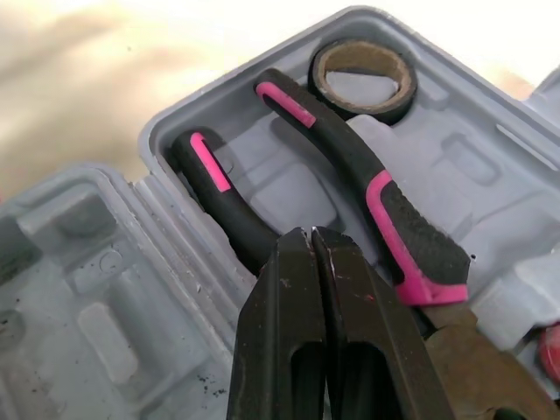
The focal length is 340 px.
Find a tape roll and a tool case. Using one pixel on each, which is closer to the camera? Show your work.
Tape roll: pixel (351, 56), depth ≈ 13.8 cm
Tool case: pixel (125, 289), depth ≈ 10.3 cm
Comparison: 10.3 < 13.8
Closer to the camera: tool case
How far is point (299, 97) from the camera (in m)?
0.121
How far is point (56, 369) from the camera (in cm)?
9.5
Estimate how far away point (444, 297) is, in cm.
9.5
